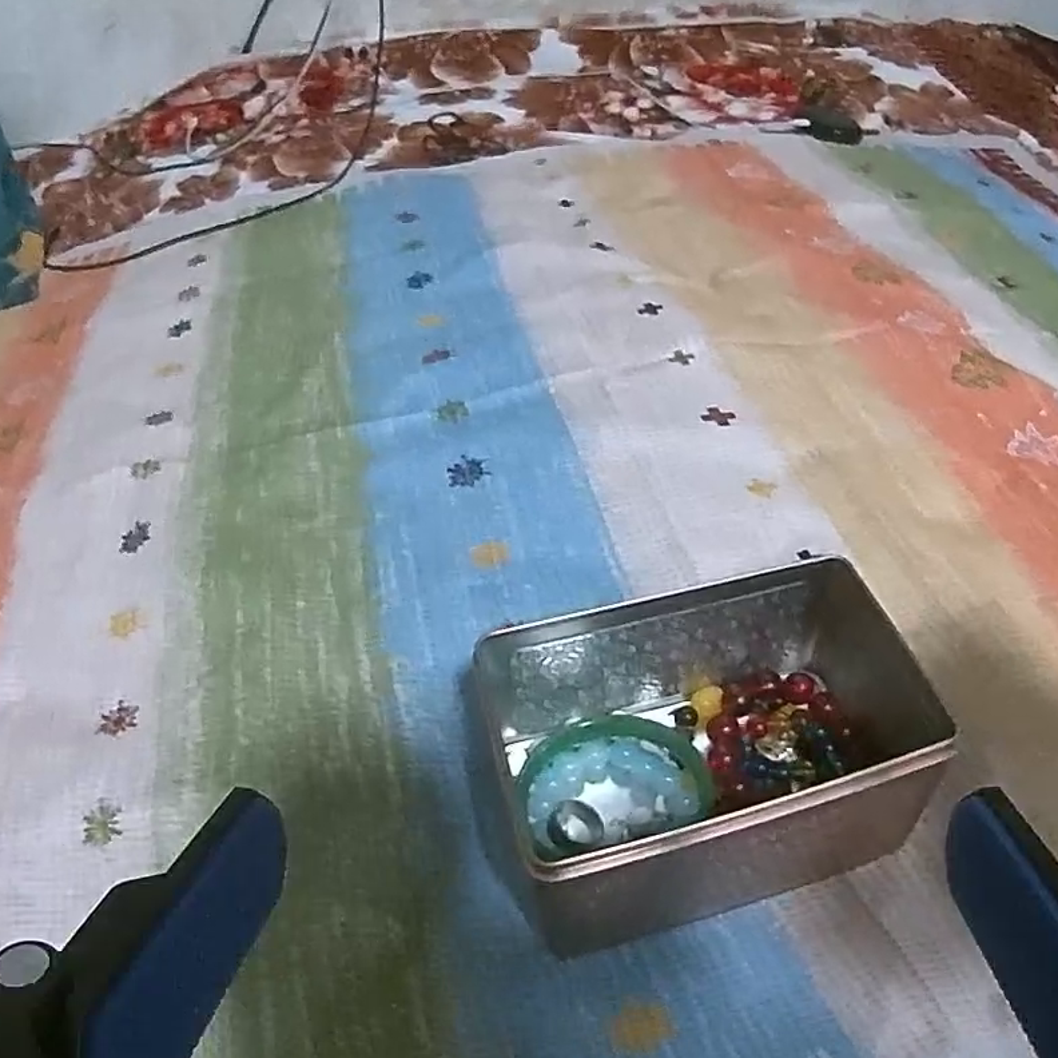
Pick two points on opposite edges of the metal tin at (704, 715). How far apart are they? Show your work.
Actual size ≈ 11.1 cm
Edge pixels: (675, 592), (749, 902)
Size in the image = √((749 − 675)² + (902 − 592)²) = 319 px
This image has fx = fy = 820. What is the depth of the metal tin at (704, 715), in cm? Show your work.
Distance = focal length × actual size ÷ size in the image = 820 × 11.1 ÷ 319 = 28.5 cm
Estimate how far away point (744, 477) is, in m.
0.423
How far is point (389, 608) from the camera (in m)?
0.363
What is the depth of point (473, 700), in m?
0.329
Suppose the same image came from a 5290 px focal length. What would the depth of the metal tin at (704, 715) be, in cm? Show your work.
Distance = focal length × actual size ÷ size in the image = 5290 × 11.1 ÷ 319 = 184.1 cm
